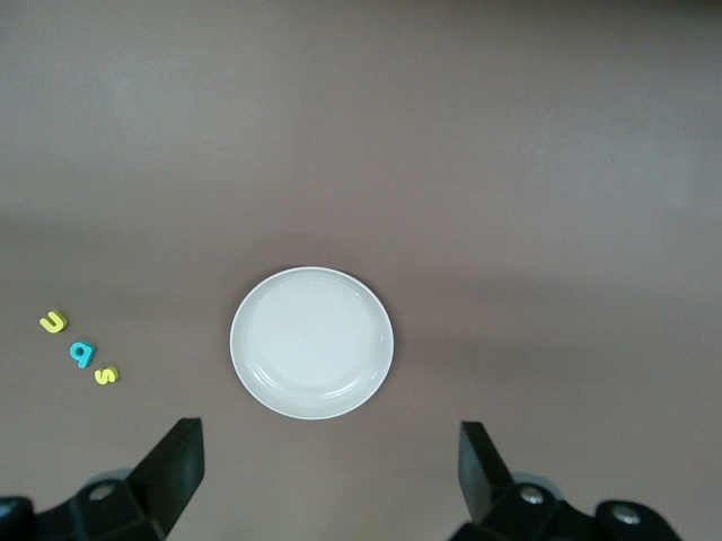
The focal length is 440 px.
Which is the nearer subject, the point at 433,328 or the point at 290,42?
the point at 290,42

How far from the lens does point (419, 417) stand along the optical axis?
0.585 metres

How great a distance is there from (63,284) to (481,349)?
0.531 m

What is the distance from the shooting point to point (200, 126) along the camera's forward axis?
0.499 meters

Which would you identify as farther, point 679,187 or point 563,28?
point 679,187

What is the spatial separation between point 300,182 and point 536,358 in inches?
14.88

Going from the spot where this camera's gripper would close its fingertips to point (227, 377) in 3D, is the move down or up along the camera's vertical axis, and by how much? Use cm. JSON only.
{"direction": "down", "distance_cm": 7.7}

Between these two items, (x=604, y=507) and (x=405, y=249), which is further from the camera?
(x=405, y=249)

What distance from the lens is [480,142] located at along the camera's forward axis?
0.512 m

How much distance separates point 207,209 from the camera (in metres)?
0.520

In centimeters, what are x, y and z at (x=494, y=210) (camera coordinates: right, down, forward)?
(15.9, -7.5, 53.0)

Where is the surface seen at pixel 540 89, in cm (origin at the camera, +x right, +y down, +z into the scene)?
(20.5, -21.1, 50.1)

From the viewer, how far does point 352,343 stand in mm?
557

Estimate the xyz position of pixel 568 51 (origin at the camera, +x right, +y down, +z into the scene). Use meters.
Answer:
(0.233, -0.252, 0.493)

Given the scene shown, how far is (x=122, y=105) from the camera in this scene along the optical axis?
49.2 centimetres

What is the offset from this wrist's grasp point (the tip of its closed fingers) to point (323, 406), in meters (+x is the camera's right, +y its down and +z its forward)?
(-0.042, 0.115, 0.403)

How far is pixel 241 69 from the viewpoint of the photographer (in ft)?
1.599

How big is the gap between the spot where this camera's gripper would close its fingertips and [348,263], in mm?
382

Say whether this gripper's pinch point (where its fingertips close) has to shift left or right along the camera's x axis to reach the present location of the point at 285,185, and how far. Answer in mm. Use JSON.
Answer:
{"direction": "left", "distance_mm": 81}

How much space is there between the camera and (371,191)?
20.51 inches

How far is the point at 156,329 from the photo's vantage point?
21.68 inches

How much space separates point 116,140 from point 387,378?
1.431ft

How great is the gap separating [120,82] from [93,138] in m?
0.071

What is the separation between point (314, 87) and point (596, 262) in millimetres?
405

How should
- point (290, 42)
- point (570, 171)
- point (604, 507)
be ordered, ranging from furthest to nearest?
1. point (570, 171)
2. point (290, 42)
3. point (604, 507)

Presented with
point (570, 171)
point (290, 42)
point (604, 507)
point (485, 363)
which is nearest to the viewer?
point (604, 507)

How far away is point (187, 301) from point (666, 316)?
2.019 feet
